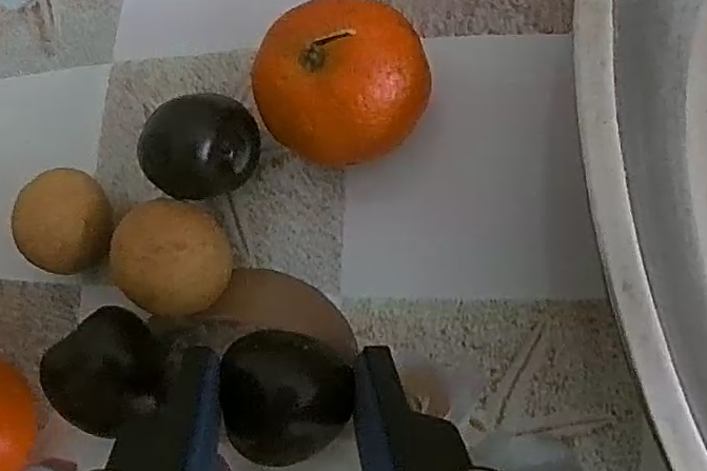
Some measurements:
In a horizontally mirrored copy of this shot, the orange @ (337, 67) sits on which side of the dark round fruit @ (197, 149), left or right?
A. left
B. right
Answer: A
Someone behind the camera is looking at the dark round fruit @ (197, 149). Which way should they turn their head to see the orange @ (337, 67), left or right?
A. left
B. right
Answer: B
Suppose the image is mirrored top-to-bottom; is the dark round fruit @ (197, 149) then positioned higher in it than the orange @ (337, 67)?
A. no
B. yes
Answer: B
